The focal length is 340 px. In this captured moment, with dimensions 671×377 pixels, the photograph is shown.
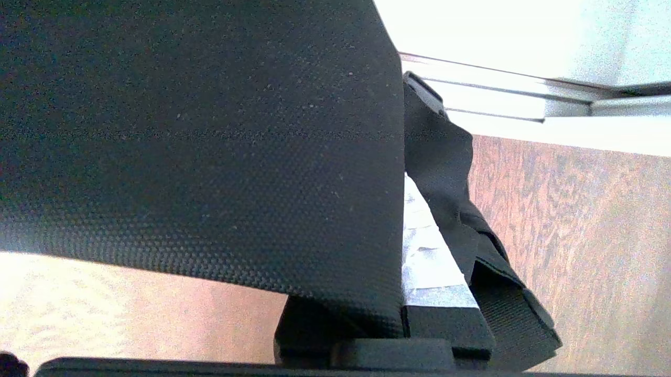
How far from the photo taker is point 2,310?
1.620ft

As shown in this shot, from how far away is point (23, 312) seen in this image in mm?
501

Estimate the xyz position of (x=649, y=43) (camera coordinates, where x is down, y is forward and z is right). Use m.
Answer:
(-0.240, 0.545, 0.498)

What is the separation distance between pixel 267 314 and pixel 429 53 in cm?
51.3

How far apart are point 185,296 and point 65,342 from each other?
185mm

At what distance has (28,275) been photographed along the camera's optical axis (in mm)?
495

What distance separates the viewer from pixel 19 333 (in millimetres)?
504

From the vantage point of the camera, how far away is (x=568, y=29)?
0.578m

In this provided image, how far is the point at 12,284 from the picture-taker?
1.614ft

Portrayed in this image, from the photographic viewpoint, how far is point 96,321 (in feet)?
1.742

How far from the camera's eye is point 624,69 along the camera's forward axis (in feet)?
1.898

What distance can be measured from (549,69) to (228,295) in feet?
2.198

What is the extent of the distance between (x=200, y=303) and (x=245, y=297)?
0.239ft

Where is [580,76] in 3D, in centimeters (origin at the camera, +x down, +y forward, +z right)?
(-20.4, 59.3, 42.4)

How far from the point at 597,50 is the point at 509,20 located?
0.181 meters

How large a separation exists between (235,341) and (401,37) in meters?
0.571

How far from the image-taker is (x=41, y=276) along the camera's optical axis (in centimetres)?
50.0

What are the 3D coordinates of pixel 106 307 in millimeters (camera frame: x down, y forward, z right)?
(179, 531, -363)
